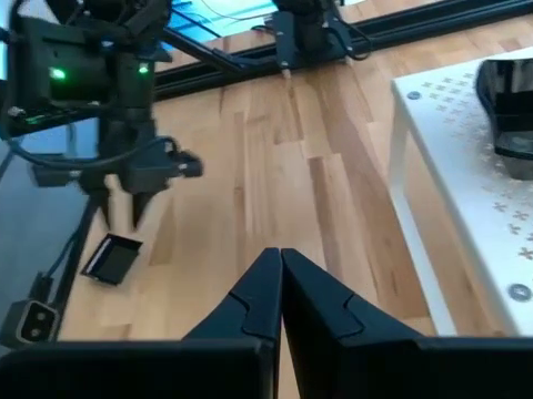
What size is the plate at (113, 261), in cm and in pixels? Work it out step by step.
True size ≈ 6.3 cm
Edge pixels: (98, 281), (125, 237)
Size in pixels = √((125 - 98)² + (281 - 237)²) = 52 px
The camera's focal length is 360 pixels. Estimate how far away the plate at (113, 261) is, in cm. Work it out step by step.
Depth = focal length × true size / size in pixels = 360 × 6.3 / 52 = 43.6 cm
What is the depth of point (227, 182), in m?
0.503
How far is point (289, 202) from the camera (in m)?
0.455
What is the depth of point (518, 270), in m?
0.190
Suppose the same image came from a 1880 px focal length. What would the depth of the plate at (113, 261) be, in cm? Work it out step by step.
Depth = focal length × true size / size in pixels = 1880 × 6.3 / 52 = 227.8 cm
